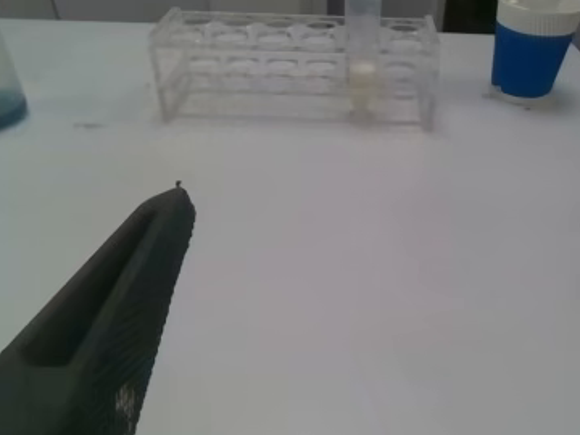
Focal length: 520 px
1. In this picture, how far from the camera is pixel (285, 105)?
It's roughly 48.0 centimetres from the lens.
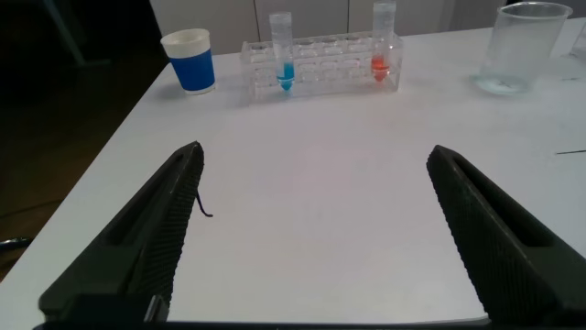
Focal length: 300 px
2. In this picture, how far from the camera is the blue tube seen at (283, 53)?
It's roughly 43.2 centimetres from the lens.
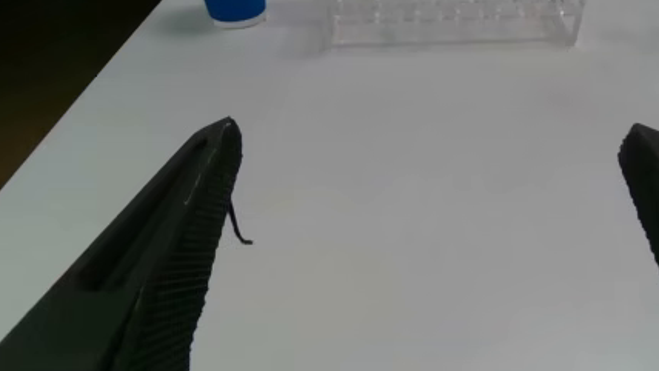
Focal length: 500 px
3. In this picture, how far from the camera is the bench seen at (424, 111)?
It's roughly 37.8 centimetres from the lens.
